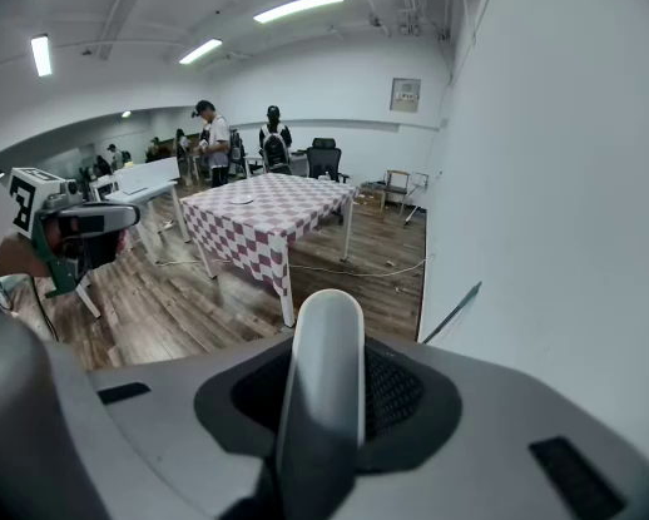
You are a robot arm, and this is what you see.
The spot at (387,110) lies at roughly 2.47 m from the camera.
The spot at (311,272) lies at roughly 1.75 m from the camera.
The spot at (451,98) lies at roughly 1.77 m from the camera.
The spot at (457,203) lies at roughly 1.04 m from the camera.
